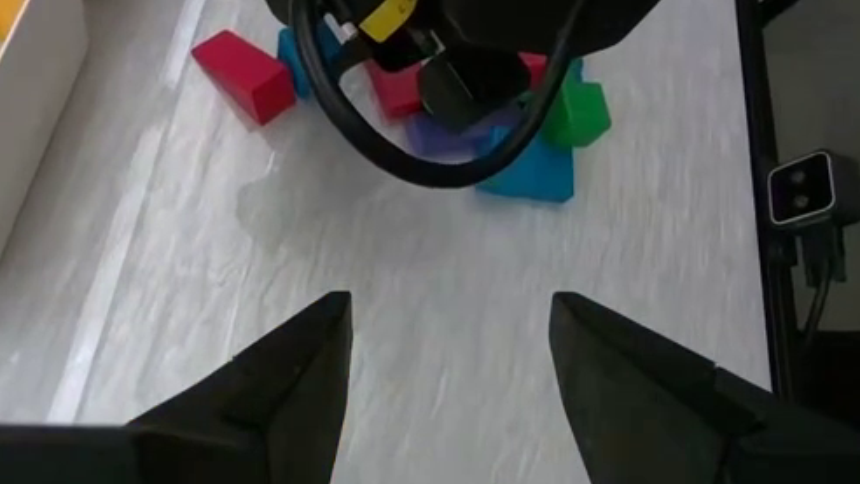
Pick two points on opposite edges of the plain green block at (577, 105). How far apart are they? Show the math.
Real size ≈ 3.9 cm
Opposite edges: (577, 82), (577, 147)
Size in the image = 147 - 82 = 65 px
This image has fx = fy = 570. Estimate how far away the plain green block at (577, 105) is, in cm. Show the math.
Distance = focal length · real size / size in the image = 570 · 3.9 / 65 = 34.2 cm
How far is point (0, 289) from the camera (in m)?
0.274
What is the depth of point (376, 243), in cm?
32.6
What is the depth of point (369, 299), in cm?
31.4
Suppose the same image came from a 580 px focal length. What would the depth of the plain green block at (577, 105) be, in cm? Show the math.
Distance = focal length · real size / size in the image = 580 · 3.9 / 65 = 34.8 cm
